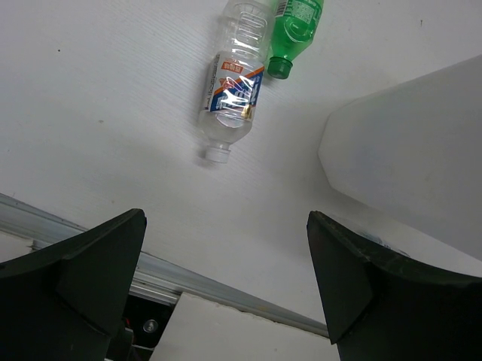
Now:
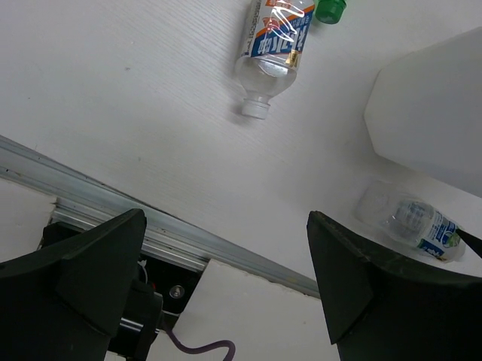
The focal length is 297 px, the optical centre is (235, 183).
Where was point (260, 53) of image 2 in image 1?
[218, 108]
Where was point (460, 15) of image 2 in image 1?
[392, 68]
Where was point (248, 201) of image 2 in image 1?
[216, 236]
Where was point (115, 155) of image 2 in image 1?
[90, 198]
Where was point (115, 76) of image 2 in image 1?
[90, 128]
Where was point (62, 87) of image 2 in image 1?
[41, 139]
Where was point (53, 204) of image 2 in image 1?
[30, 247]
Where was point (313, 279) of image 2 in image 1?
[283, 306]
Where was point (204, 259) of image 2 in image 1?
[176, 293]
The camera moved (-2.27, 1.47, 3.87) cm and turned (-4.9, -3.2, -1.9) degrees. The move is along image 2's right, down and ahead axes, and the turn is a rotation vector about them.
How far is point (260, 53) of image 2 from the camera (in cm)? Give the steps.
In image 1: (218, 108)
Lens distortion: small
Corrected for the turn = (218, 108) rotated by (4.9, 3.2, 1.9) degrees = (237, 80)
Parallax in y = 80 − 53 = 27 px
Pixels from centre = 80 − 183 = -103 px
Depth = (focal length × move down − pixels from centre × move ahead) / parallax = (297 × 1.47 − (-103) × 3.87) / 27 = (436.59 − (-398.61)) / 27 = 835.2 / 27 = 30.9 cm
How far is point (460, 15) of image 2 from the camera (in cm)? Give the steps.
In image 1: (392, 68)
Lens distortion: small
Corrected for the turn = (392, 68) rotated by (4.9, 3.2, 1.9) degrees = (425, 39)
Parallax in x = 425 − 460 = -35 px
Pixels from centre = 425 − 235 = 190 px
Depth = (focal length × move right − pixels from centre × move ahead) / parallax = (297 × (-2.27) − 190 × 3.87) / (-35) = (-674.19 − 735.3) / (-35) = -1409.49 / (-35) = 40.3 cm
